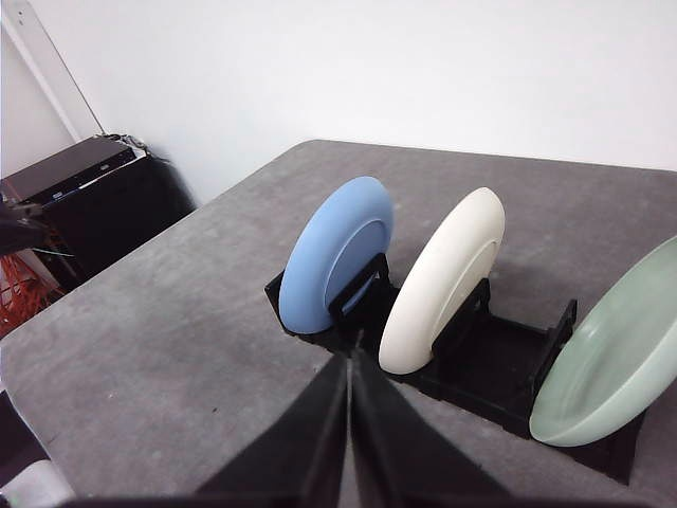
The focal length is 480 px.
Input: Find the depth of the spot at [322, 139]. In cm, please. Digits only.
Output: 113.3
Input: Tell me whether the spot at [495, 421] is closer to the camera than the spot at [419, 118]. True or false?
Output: True.
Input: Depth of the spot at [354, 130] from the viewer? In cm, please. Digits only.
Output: 104.1
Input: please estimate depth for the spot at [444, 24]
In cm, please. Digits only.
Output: 76.4
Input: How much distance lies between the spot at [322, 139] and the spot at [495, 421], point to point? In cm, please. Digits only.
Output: 83.4
